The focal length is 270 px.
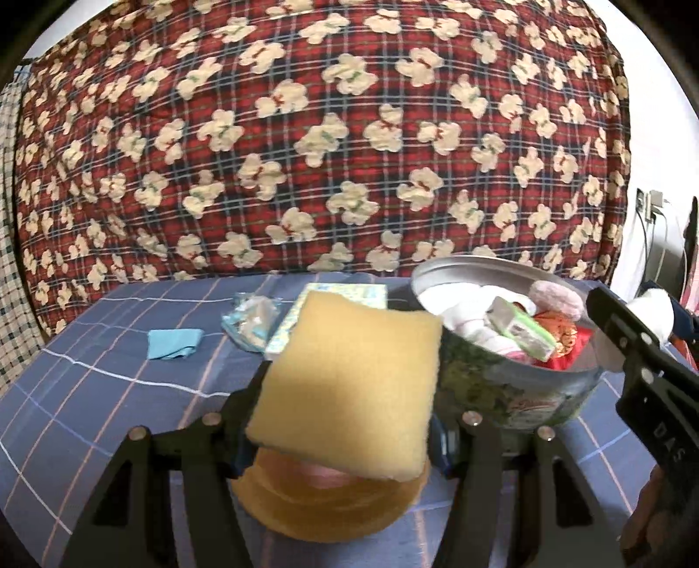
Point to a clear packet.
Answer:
[250,321]

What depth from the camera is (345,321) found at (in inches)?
3.92

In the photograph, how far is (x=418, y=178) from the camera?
380 mm

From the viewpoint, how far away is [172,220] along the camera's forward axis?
384 millimetres

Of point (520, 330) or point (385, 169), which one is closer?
point (520, 330)

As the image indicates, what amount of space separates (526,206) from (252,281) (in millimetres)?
534

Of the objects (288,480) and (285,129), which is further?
(285,129)

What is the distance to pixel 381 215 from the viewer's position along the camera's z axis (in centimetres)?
41.0

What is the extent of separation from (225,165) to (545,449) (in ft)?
1.49

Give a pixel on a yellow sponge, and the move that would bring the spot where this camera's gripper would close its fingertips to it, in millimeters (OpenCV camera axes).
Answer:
(350, 385), offset (3, -7, -48)

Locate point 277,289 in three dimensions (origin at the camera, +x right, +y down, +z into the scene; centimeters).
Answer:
(-10.1, -1.5, 41.1)

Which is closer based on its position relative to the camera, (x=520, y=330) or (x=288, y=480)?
(x=288, y=480)

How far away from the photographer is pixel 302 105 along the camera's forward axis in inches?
12.22

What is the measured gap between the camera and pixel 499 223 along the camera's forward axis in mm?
427

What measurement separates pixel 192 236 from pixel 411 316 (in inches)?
17.12

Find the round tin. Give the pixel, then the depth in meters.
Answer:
[516,393], 0.159 meters

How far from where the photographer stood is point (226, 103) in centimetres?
30.0

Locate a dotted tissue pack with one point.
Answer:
(355, 294)

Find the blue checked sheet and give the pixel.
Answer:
(109, 393)

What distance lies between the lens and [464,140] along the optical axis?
13.67 inches

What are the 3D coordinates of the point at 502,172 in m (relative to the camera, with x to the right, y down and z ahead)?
(0.289, -0.227, 0.380)

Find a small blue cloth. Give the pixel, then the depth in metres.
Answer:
(174, 344), 0.260 metres

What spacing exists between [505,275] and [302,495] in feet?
1.33
